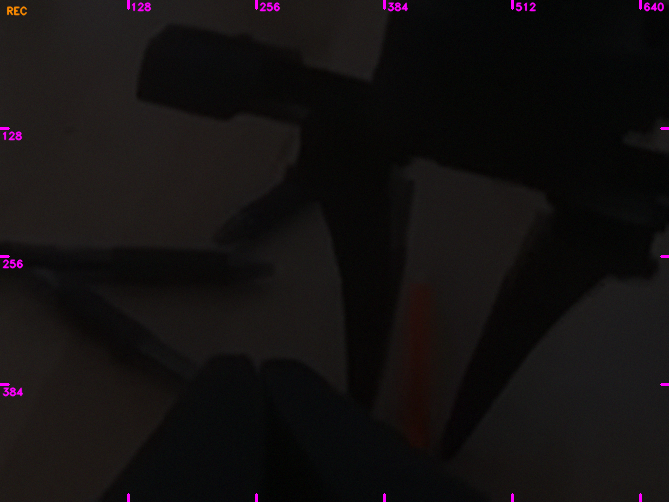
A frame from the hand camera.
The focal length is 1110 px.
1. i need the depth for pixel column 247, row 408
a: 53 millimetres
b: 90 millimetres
b
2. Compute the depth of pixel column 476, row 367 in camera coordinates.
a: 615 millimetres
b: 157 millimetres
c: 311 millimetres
c
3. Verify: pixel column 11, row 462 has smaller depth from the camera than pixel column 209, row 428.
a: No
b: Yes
a
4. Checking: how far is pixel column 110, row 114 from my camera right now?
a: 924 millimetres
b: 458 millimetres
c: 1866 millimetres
b
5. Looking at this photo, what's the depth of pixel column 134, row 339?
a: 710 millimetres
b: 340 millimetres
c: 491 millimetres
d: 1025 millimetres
b
